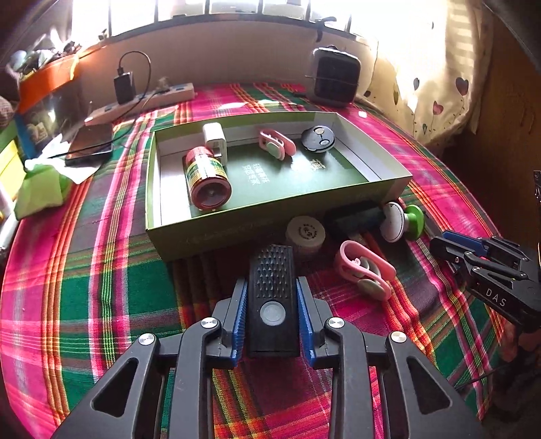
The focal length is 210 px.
For the log: distance between the surface at (114, 333) and the surface at (350, 366), in cm? Number only.
Answer:
13.6
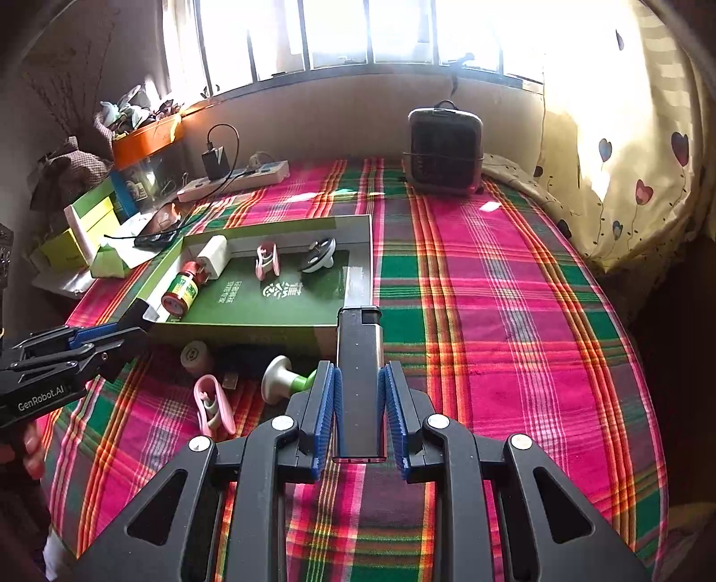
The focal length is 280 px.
For the log: distance between the surface at (303, 87) and the surface at (248, 246), in cm? Number only.
Answer:
44.4
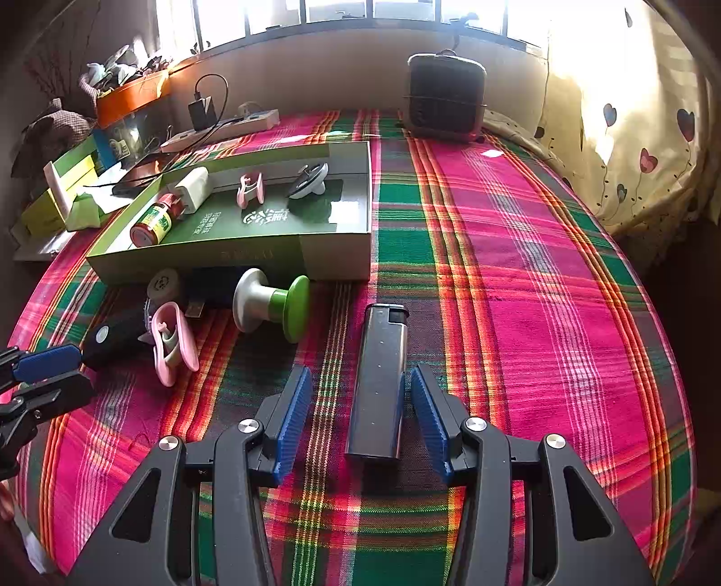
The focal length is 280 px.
For the log: distance between the surface at (170, 397) and the surface at (500, 455), in cm? Number only.
Answer:
15.4
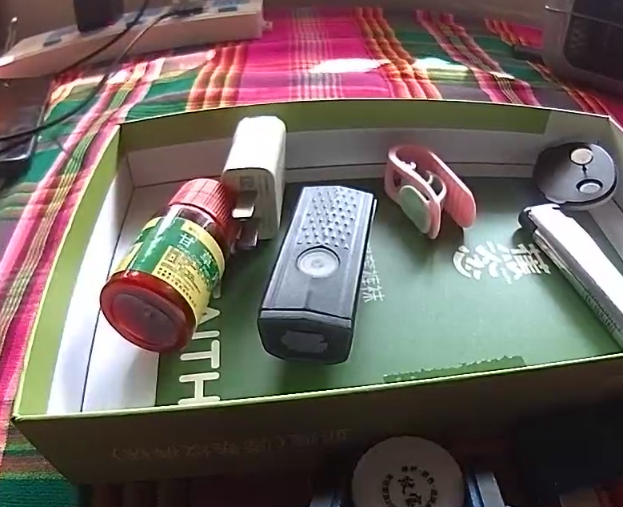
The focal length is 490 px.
For the log: distance between the surface at (178, 246) and the surface at (16, 91), in cm? Number only.
Answer:
28.8
